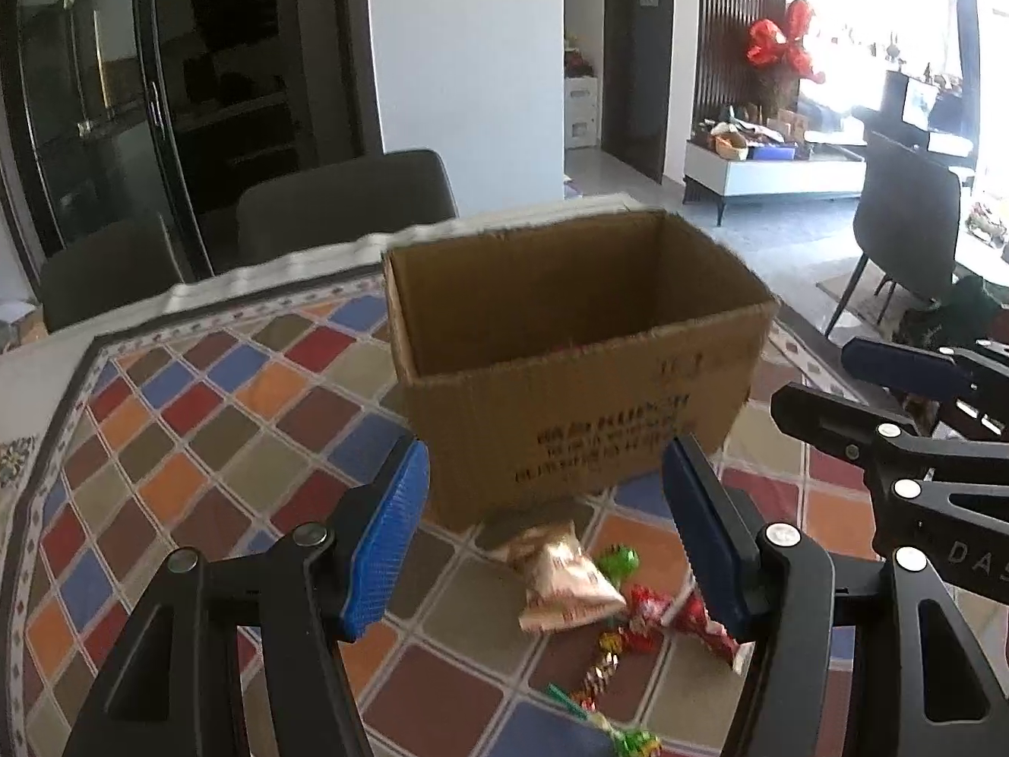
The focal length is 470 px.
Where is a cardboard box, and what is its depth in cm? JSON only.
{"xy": [548, 399], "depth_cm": 24.6}
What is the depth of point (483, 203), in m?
1.532
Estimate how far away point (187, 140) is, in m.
2.354
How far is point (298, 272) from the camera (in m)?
0.614
